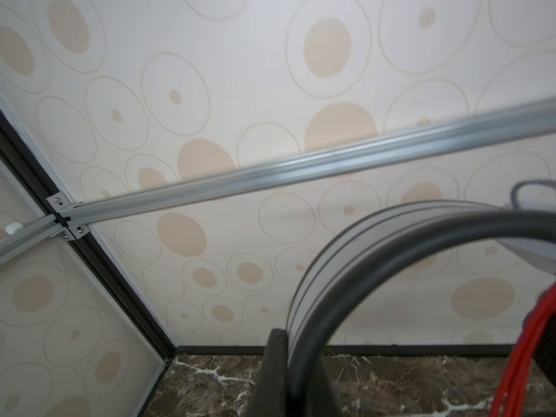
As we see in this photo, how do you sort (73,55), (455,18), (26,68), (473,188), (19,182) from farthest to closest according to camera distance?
(19,182), (26,68), (73,55), (473,188), (455,18)

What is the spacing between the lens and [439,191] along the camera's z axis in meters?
0.342

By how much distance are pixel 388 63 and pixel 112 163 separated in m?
0.467

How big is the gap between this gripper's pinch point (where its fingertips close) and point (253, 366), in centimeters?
54.9

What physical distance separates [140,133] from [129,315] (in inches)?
17.42

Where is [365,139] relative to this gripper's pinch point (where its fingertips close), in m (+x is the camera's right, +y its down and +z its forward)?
(0.115, -0.138, 0.218)

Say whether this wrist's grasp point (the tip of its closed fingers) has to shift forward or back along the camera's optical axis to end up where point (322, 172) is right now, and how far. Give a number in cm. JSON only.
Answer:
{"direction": "forward", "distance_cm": 23.7}

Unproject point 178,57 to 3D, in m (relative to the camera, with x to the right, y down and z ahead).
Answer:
(-0.135, -0.192, 0.328)

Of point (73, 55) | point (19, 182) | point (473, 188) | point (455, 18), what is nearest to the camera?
point (455, 18)

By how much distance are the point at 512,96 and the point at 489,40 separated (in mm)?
70

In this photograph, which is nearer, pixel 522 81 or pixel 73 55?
pixel 522 81

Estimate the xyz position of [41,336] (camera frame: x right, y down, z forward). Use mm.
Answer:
(-432, 220, 455)

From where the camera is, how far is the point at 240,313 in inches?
22.63

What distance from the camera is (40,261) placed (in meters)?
0.470

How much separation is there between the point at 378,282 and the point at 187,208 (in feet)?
1.444

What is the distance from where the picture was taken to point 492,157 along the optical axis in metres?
0.305

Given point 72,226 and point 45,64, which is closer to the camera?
point 45,64

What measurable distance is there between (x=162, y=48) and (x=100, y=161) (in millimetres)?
232

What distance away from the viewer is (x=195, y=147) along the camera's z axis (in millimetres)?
387

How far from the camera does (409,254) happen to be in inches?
2.32

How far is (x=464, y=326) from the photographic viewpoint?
18.09 inches

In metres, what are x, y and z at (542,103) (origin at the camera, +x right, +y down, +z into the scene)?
(0.310, -0.115, 0.253)

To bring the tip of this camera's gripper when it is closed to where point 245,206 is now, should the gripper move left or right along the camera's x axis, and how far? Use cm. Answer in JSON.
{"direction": "left", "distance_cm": 6.2}

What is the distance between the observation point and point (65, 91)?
0.390 metres

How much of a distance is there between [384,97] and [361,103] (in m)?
0.029

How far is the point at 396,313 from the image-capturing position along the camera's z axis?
18.89 inches
